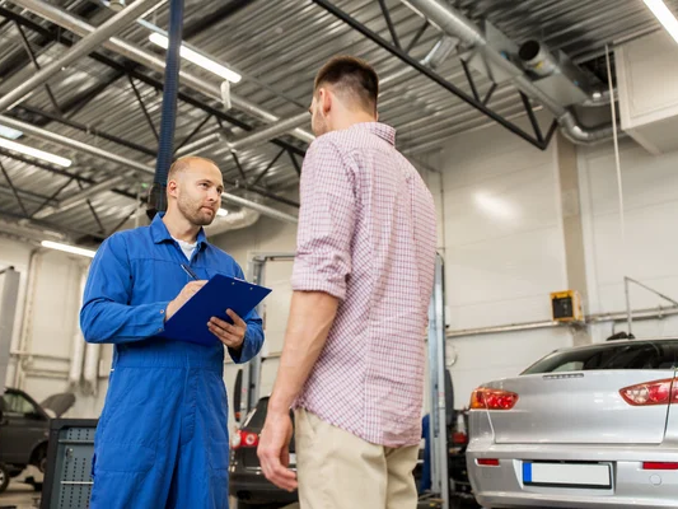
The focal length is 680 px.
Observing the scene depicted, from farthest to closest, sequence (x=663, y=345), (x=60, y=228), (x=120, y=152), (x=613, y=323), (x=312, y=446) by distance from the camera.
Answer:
(x=60, y=228)
(x=120, y=152)
(x=613, y=323)
(x=663, y=345)
(x=312, y=446)

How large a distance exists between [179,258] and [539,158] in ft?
27.8

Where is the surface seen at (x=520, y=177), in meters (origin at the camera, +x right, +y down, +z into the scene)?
(2.66, -1.13, 10.03)

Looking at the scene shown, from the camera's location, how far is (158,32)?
668 centimetres

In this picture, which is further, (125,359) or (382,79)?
(382,79)

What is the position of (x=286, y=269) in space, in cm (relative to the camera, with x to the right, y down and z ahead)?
(-100, 28, 1305)

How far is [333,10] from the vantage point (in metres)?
6.58

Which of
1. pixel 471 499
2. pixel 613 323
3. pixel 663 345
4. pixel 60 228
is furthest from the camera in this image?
pixel 60 228

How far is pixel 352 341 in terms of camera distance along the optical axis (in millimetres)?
1311

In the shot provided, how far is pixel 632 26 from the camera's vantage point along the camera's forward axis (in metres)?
7.90

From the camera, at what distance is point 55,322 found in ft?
51.9

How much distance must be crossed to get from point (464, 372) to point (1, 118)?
288 inches

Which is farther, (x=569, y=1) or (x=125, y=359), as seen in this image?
(x=569, y=1)

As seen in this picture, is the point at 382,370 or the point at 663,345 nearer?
the point at 382,370

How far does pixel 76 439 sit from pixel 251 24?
610cm

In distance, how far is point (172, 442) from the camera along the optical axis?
1944 millimetres

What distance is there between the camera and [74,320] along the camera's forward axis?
16.3 meters

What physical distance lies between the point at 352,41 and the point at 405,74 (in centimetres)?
89

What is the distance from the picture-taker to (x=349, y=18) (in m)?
6.66

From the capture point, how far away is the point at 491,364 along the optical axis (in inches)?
385

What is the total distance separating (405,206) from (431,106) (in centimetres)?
881

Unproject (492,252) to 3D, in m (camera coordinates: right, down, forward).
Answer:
(2.28, -0.03, 10.13)

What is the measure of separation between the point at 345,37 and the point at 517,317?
449 centimetres
